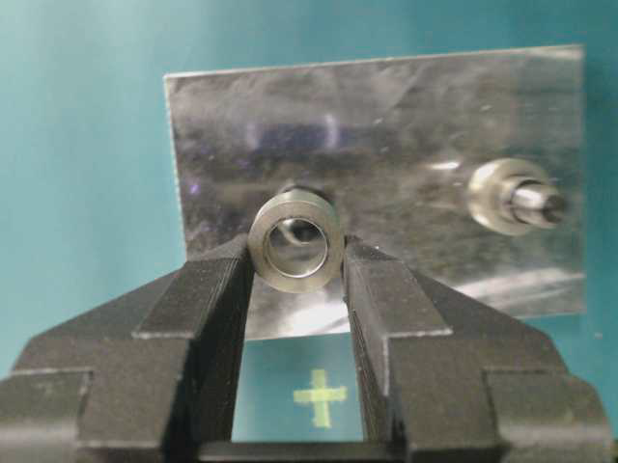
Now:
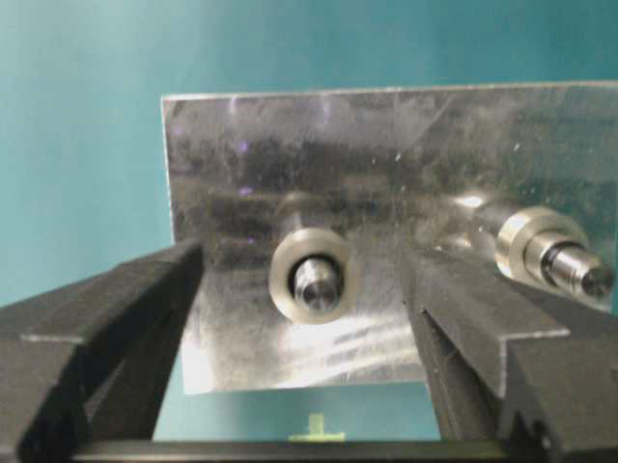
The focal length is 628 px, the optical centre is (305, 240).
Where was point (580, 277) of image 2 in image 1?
[539, 206]
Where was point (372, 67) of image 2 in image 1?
[353, 44]
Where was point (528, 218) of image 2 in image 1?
[495, 166]
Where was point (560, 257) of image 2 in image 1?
[520, 192]
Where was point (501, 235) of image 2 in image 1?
[471, 186]
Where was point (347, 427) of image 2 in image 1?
[345, 381]
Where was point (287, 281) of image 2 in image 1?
moved
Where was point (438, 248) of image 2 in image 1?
[419, 203]
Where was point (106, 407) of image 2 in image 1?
on the gripper
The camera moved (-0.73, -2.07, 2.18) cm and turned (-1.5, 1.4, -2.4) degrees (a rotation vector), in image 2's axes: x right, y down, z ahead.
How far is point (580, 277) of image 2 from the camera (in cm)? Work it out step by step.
Match in image 1: (539, 206)
Lens distortion: small
Corrected for the turn = (539, 206) rotated by (1.5, -1.4, 2.4) degrees = (524, 199)
Parallax in y = 199 - 277 = -78 px
Pixels from centre = 199 - 240 = -41 px
Depth = (focal length * move down - pixels from centre * move ahead) / parallax = (628 * (-2.07) - (-41) * 2.18) / (-78) = (-1299.96 - (-89.38)) / (-78) = -1210.58 / (-78) = 15.5 cm
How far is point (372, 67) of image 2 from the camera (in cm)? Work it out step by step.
Match in image 1: (353, 44)
Lens distortion: small
Corrected for the turn = (353, 44) rotated by (1.5, -1.4, 2.4) degrees = (346, 28)
Parallax in y = 28 - 67 = -39 px
Pixels from centre = 28 - 240 = -212 px
Depth = (focal length * move down - pixels from centre * move ahead) / parallax = (628 * (-2.07) - (-212) * 2.18) / (-39) = (-1299.96 - (-462.16)) / (-39) = -837.8 / (-39) = 21.5 cm
